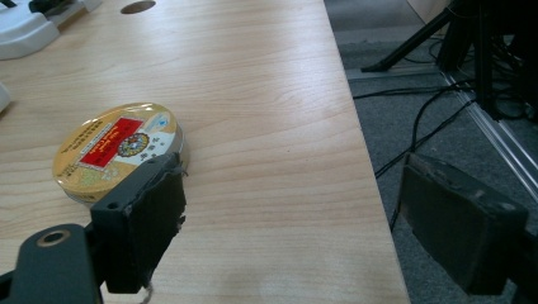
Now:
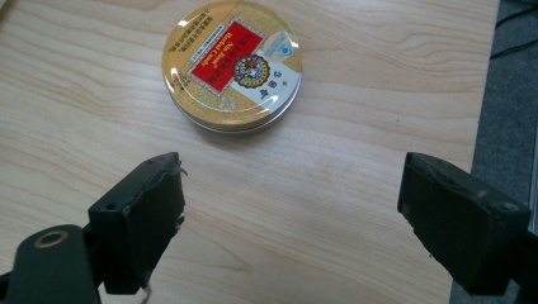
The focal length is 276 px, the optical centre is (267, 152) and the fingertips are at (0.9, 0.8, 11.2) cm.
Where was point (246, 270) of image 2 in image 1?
out of view
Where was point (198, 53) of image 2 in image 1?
[87, 147]
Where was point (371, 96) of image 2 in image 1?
[259, 142]
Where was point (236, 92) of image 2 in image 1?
[119, 162]
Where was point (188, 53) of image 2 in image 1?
[78, 149]
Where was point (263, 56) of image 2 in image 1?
[143, 132]
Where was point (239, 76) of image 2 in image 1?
[122, 151]
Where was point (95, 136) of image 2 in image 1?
out of view
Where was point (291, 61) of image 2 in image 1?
[167, 128]
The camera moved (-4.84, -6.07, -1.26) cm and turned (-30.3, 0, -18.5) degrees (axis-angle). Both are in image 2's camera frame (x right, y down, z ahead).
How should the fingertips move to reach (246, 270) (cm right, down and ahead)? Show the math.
Same point in image 1: out of view, so can't triangulate
Estimated depth ≈ 13.7 cm
Right of the camera = (x - centre x) * depth / focal length = (246 - 267) * 13.7 / 276 = -1.0 cm
Down from the camera = (y - centre y) * depth / focal length = (270 - 152) * 13.7 / 276 = 5.9 cm
Offset = (right, down, depth) - fingertips = (-1.0, 5.9, 13.7) - (0.9, 0.8, 11.2) = (-1.9, 5.1, 2.5) cm
Between the fingers? no
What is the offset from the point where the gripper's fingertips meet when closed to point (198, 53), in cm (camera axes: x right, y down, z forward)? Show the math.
Same point in image 1: (87, 147)
Lens distortion: small
With the camera's turn undone = (87, 147) rotated by (30.3, 0, 18.5) degrees = (84, -92)
Parallax in y = -92 - 53 = -145 px
Pixels from centre = -92 - 152 = -244 px
Depth = (focal length * move down - pixels from centre * move ahead) / parallax = (276 * (-6.07) - (-244) * (-1.26)) / (-145) = (-1675.32 - 307.44) / (-145) = -1982.76 / (-145) = 13.7 cm
Right of the camera = (x - centre x) * depth / focal length = (198 - 267) * 13.7 / 276 = -3.4 cm
Down from the camera = (y - centre y) * depth / focal length = (53 - 152) * 13.7 / 276 = -4.9 cm
Offset = (right, down, depth) - fingertips = (-3.4, -4.9, 13.7) - (0.9, 0.8, 11.2) = (-4.3, -5.7, 2.5) cm
Between the fingers? no
